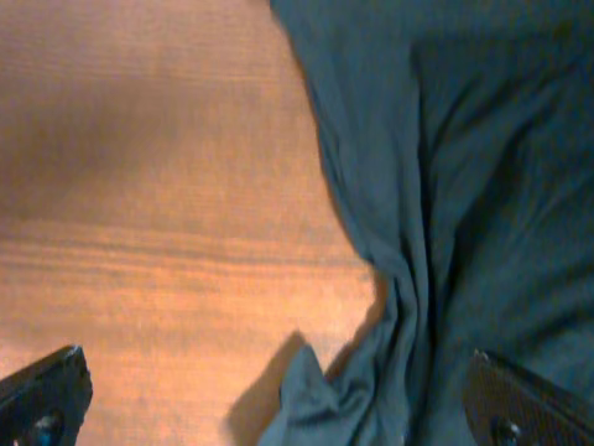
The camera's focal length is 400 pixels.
What's the distance from my viewpoint to the surface at 415,387? Measure in cm. Answer in JSON. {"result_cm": 30.4}
How far are the surface at 199,332 and the fabric at pixel 503,186 from each other? Measure in cm. Answer in JSON. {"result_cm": 27.4}
What distance separates the fabric at pixel 503,186 from the camera? Measure in cm. Answer in JSON. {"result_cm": 34.2}
The surface at 547,198 closer than 10 cm to the lens? Answer in JSON. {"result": false}
Report the point-to-point distance between the surface at 547,198 and the surface at 250,145. Measure in cm. Answer in JSON. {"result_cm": 25.1}
How far does the surface at 250,145 lie from the point of view of this shot? Measure in cm. Answer in JSON. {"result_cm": 35.0}
